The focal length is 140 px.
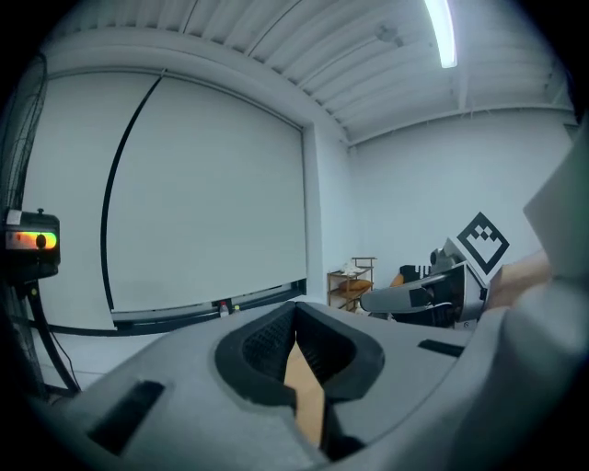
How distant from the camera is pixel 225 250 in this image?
1.011 meters

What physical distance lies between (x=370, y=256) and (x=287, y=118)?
7.834 ft

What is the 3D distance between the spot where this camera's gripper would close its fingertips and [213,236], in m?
1.046

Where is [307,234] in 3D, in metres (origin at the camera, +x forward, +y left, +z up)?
(1.640, -0.149, 0.018)

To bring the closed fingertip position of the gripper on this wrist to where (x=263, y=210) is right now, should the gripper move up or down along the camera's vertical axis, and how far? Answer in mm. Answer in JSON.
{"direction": "up", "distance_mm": 292}

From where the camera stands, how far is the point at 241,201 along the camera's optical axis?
1118mm

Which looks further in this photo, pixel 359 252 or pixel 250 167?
pixel 359 252

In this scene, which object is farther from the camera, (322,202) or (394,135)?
(394,135)

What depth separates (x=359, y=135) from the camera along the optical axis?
78.79 inches

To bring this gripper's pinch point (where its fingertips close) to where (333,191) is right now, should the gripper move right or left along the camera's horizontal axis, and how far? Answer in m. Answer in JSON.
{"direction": "right", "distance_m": 0.491}

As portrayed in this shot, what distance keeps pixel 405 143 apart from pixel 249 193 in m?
2.485

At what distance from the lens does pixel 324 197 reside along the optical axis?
1577mm

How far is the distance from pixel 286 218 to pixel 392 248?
5.519ft

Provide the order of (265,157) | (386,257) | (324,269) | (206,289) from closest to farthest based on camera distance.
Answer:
(206,289) → (265,157) → (324,269) → (386,257)

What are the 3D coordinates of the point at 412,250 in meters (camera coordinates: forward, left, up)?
(1.664, -1.708, -0.219)

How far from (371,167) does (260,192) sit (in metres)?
1.976

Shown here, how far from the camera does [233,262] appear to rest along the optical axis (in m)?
1.046

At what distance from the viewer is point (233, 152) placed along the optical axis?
3.469 ft

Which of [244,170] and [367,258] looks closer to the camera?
[244,170]

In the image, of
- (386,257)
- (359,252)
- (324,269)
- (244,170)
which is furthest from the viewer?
(359,252)

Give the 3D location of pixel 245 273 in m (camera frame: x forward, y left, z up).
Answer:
(1.110, 0.421, -0.321)

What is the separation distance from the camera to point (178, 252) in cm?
77.3

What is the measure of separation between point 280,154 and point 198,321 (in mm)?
1833

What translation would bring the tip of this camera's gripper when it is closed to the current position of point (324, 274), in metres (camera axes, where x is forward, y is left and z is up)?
(1.395, -0.318, -0.384)

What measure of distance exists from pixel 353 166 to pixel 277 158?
157.2 centimetres

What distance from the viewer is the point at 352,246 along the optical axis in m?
2.006

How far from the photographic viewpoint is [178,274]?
76.1cm
